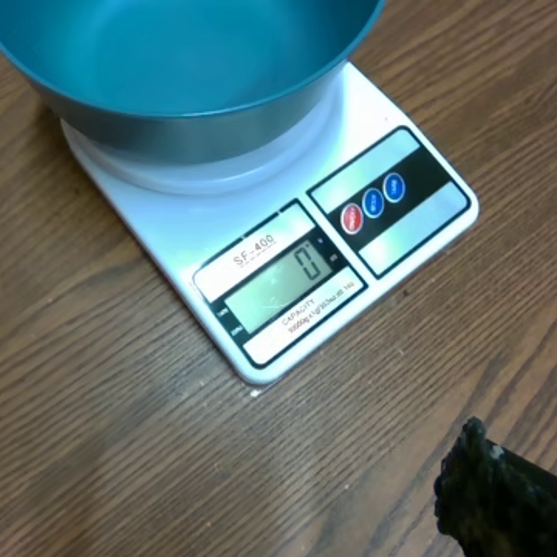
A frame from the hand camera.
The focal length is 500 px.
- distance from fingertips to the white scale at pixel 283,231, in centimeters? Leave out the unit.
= 16.2
